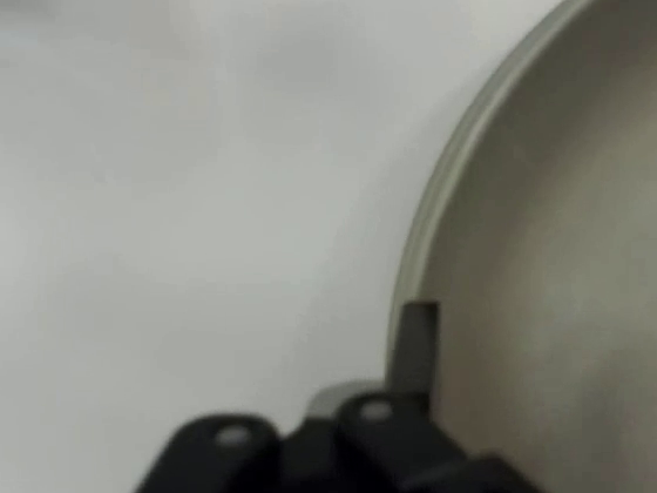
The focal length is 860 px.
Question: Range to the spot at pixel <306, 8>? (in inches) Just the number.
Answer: 8.8

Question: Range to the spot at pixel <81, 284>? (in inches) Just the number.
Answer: 9.0

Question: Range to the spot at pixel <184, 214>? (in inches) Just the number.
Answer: 8.9

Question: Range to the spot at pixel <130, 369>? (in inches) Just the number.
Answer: 9.0

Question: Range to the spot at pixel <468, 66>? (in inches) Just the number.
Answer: 8.8

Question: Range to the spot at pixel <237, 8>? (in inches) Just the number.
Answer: 8.8

